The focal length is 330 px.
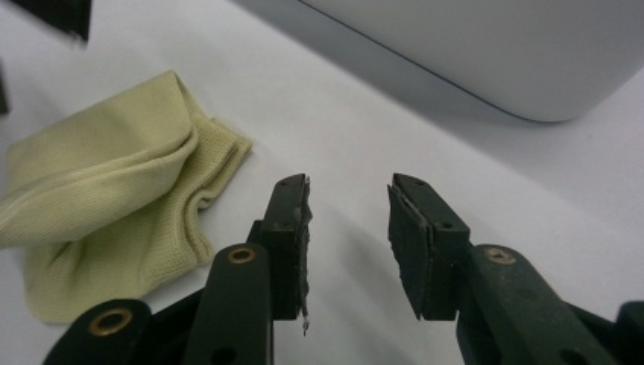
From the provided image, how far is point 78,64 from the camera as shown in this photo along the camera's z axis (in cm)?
19.6

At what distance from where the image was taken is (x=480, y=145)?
0.151 meters

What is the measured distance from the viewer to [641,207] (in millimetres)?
132

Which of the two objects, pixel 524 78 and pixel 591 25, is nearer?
pixel 591 25

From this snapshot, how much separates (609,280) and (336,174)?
0.361 ft

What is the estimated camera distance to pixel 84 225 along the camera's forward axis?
11.5 cm

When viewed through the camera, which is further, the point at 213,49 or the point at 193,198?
the point at 213,49

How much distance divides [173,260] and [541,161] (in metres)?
0.159

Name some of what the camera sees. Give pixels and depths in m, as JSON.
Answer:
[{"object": "tray wall", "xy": [485, 52], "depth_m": 0.139}, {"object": "cloth", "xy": [114, 206], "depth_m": 0.116}]

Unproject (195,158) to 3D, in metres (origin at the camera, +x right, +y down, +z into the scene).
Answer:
(-0.054, -0.010, 0.141)

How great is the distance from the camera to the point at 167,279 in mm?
123

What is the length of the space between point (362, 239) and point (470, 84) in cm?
9.3

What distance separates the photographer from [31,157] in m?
0.137

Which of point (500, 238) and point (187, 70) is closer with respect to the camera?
point (500, 238)

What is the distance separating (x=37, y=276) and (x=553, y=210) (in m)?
0.207

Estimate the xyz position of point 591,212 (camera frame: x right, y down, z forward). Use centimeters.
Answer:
(10.9, 1.2, 13.2)

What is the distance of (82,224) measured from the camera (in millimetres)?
114

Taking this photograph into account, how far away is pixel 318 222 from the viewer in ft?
0.450
